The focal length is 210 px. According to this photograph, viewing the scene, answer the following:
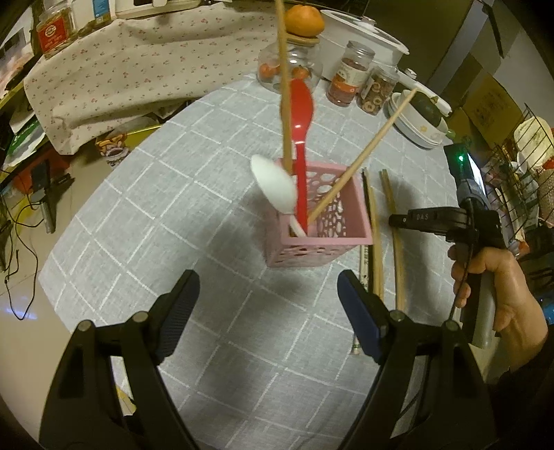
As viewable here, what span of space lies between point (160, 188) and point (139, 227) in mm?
58

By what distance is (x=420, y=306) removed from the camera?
0.237 metres

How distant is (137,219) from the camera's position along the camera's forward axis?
0.229 metres

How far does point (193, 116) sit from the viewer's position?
1.028ft

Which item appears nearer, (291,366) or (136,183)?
(291,366)

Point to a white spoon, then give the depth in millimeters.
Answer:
(275, 183), 130 millimeters

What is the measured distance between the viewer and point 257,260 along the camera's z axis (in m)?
0.235

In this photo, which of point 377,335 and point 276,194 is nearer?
point 377,335

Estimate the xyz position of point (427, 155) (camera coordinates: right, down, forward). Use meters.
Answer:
(0.385, -0.152, 0.391)

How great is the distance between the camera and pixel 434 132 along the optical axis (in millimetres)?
338

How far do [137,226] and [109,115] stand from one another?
42.9 cm

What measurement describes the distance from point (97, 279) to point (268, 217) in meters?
0.225

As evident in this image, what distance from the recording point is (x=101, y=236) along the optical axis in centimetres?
21.1

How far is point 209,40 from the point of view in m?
0.398

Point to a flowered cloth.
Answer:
(103, 69)

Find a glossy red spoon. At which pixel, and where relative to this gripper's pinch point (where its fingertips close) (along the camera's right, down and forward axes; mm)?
[301,145], offset (26, -90, 25)

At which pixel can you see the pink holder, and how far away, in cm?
[319, 238], 15.1 cm

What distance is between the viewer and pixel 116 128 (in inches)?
16.64

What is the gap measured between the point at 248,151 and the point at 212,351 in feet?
0.864

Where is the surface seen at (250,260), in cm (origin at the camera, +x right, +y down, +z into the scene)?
(-2.0, 4.8, 23.4)

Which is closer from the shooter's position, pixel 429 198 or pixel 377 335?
pixel 377 335
